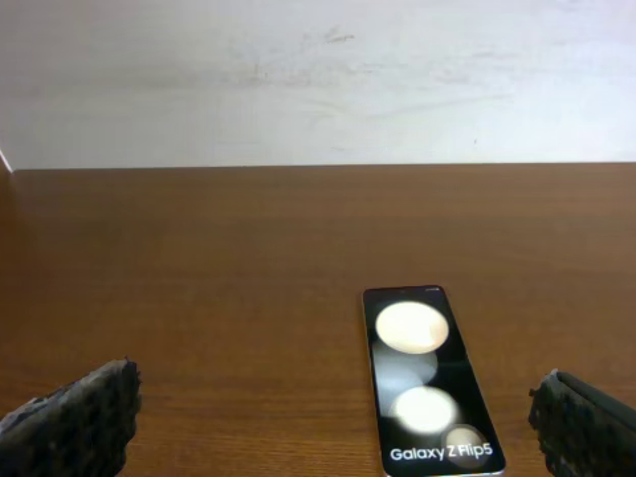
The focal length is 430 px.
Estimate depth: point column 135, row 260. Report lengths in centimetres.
Looks like 45.4 centimetres.
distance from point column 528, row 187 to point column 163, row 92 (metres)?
My estimate is 0.499 metres.
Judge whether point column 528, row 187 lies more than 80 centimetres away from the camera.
No
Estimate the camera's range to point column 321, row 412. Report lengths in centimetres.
About 28.2 centimetres.
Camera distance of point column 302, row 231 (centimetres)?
Point column 302, row 231 sits about 47.8 centimetres away.
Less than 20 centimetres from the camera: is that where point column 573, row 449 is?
Yes
